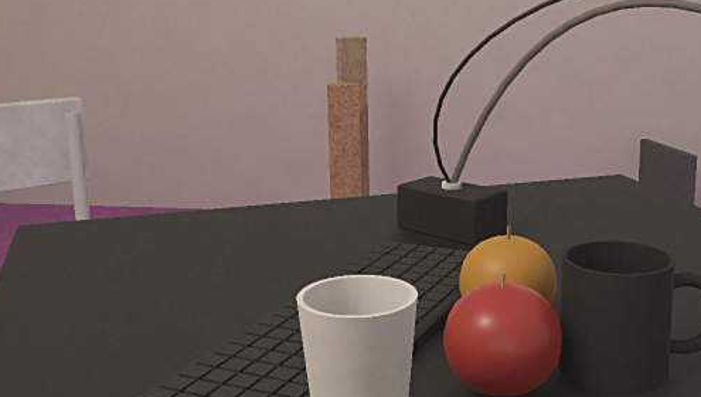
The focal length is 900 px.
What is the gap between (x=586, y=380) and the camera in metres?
0.607

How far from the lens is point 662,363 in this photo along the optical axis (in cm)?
60.4

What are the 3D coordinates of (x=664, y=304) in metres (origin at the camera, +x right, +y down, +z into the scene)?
(0.212, 0.072, 0.592)

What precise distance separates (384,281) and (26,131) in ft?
5.002

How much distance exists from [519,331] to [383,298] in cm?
10.3

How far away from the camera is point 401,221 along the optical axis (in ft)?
3.258

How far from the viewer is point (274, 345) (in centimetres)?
66.3

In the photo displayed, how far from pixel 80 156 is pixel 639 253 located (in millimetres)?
1511

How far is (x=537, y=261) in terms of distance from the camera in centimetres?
69.0

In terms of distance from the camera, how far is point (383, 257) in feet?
2.785

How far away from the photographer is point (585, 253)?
2.129ft

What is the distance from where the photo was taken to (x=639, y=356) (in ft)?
1.944

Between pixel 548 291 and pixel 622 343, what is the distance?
108mm

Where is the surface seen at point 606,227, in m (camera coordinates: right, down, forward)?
(0.283, 0.033, 0.978)

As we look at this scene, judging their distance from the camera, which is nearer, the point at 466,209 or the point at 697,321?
the point at 697,321

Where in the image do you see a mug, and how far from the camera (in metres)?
[625,316], 0.585 metres

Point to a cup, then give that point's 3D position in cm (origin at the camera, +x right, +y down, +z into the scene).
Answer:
(358, 376), at (0.5, 9.3, 47.8)
